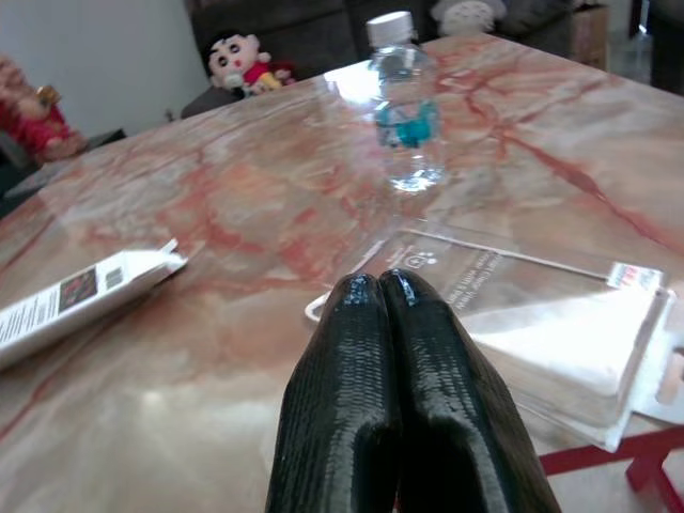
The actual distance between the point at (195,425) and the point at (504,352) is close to 169 millimeters.
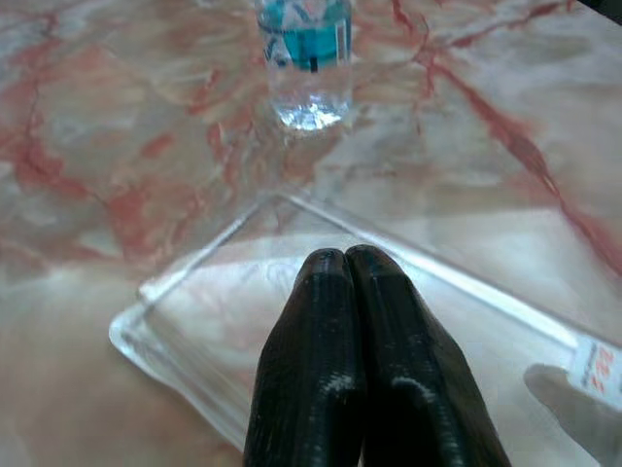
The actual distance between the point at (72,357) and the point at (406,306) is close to 153 millimeters.
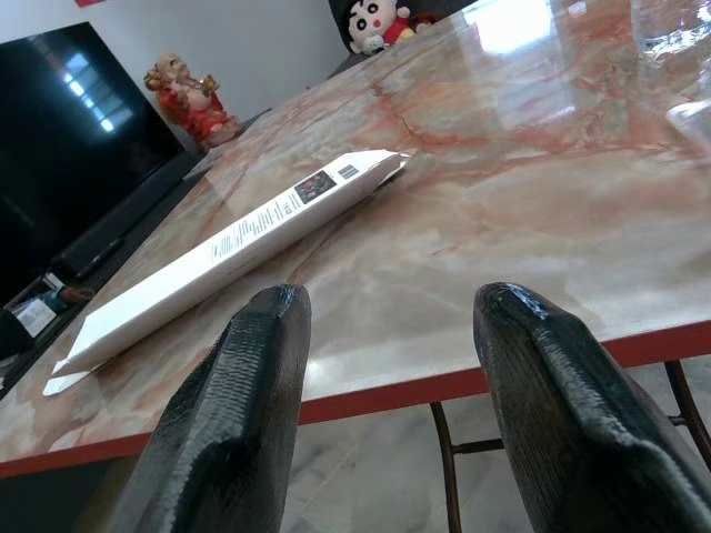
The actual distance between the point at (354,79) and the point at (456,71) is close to 311 millimeters.
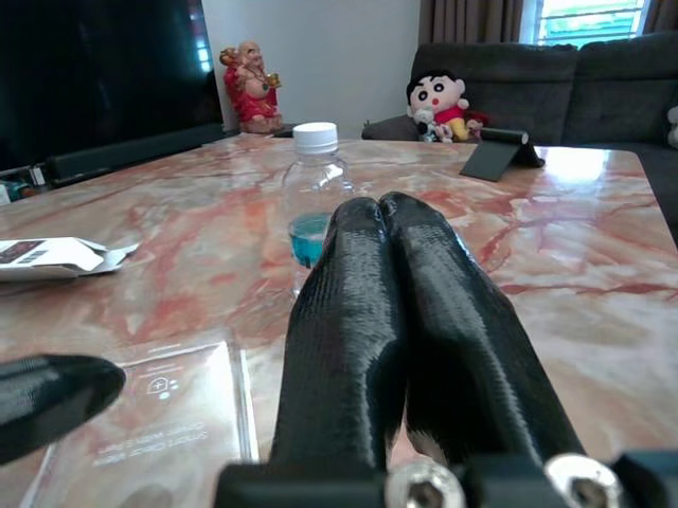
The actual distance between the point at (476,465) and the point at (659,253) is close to 415 millimeters.
